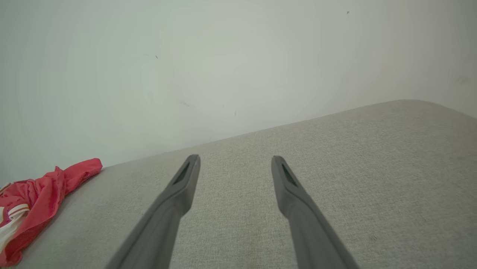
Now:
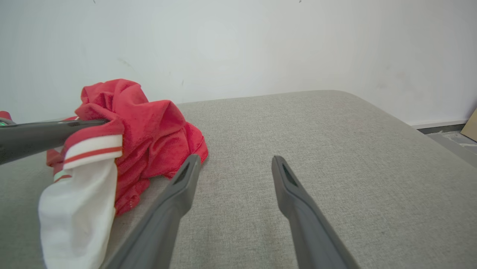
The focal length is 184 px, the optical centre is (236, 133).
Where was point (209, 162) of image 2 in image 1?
hidden
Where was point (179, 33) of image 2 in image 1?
[229, 69]
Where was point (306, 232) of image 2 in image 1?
on the gripper
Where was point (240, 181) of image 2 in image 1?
hidden
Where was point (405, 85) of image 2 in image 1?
out of view
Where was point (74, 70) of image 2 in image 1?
[145, 115]
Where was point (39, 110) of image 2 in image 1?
[120, 151]
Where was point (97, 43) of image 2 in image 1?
[162, 90]
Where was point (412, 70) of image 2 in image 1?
out of view
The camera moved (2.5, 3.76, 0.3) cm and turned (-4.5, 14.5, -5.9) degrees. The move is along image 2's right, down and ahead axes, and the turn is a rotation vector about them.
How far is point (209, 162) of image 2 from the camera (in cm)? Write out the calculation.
Match in image 1: hidden, so can't triangulate
Estimated depth ≈ 22.5 cm
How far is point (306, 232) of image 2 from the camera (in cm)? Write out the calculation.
Match in image 1: it moves with the camera, so can't triangulate
Estimated depth ≈ 6.5 cm
